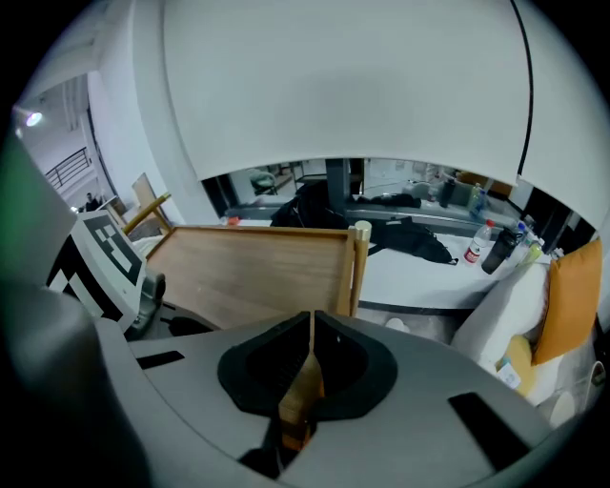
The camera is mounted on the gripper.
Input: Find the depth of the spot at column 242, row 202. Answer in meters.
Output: around 1.208 meters
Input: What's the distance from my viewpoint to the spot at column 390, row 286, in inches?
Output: around 24.3 inches
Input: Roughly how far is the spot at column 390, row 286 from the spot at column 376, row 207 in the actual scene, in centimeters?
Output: around 45.7 centimeters
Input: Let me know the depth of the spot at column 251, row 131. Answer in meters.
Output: around 0.499 meters
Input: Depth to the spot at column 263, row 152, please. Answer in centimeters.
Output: around 55.2 centimeters
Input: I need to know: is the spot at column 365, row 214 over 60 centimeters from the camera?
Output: yes
